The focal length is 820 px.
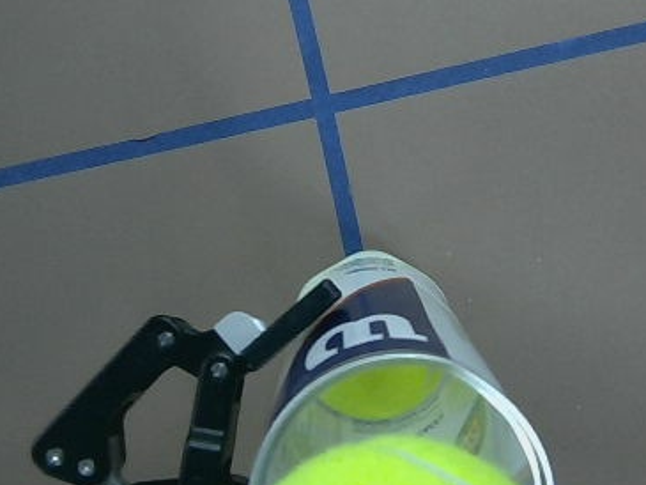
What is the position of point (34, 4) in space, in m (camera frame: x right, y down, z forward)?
(-0.154, -0.127, 0.430)

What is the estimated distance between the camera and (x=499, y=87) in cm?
40.7

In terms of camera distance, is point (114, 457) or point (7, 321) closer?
point (114, 457)

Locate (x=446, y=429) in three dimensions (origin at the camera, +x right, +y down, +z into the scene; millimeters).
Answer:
(37, 55, 245)

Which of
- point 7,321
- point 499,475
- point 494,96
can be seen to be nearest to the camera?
point 499,475

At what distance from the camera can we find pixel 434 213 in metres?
0.411

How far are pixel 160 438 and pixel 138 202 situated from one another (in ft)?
0.399

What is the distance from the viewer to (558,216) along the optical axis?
0.405 metres

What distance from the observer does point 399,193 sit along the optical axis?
41.3 cm

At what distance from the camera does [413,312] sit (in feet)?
0.897

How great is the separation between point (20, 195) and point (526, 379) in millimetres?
278

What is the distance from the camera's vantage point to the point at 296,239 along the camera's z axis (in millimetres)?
418

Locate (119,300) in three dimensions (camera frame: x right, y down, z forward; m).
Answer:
(-0.106, 0.030, 0.428)

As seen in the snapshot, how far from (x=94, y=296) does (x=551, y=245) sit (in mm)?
235

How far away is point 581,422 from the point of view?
0.406m

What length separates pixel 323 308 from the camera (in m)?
0.260

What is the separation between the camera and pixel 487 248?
1.341ft

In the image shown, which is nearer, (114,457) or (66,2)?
(114,457)

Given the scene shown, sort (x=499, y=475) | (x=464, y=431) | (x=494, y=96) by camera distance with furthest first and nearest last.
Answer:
(x=494, y=96)
(x=464, y=431)
(x=499, y=475)

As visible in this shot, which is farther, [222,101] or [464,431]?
[222,101]

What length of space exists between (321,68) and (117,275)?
0.494 feet

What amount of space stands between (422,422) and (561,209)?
193 millimetres

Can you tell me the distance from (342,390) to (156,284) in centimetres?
19.6
